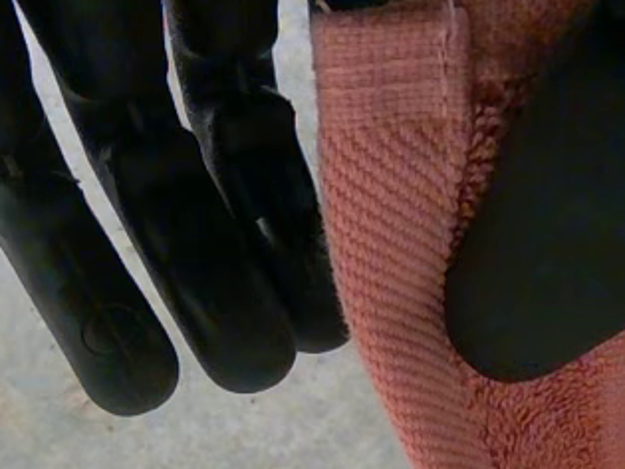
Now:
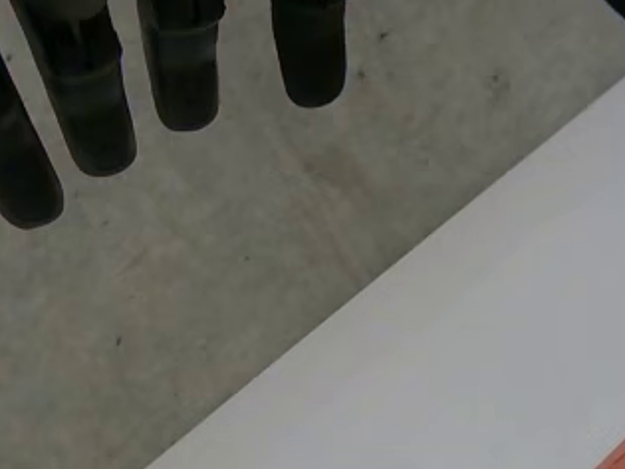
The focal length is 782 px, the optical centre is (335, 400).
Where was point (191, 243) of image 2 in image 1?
out of view
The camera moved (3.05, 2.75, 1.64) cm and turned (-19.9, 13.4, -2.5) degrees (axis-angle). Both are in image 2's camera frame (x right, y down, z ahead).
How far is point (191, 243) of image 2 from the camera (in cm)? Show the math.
In image 1: out of view, so can't triangulate
Depth ≈ 65.9 cm
